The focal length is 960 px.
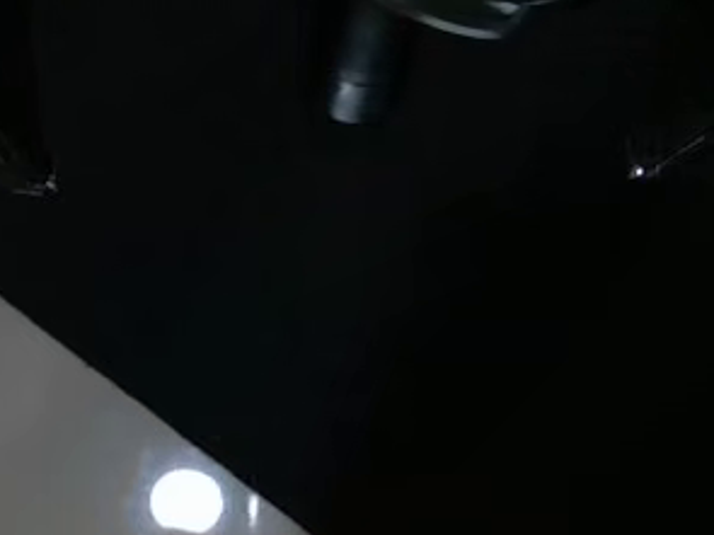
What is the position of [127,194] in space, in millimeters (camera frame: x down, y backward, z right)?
(-49, -634, -156)

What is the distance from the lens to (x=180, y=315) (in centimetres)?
64.4

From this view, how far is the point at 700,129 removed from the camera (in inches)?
4.00

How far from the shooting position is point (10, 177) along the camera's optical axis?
10.2cm

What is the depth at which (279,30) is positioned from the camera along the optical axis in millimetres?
635

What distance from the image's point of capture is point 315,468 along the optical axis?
66.2cm

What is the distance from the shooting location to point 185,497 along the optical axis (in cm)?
65.6

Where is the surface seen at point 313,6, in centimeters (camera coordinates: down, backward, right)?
(-17.2, -63.6, -3.0)

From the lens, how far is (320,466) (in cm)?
66.3

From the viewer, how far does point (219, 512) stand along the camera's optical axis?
0.659m

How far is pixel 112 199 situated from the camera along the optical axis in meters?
0.633
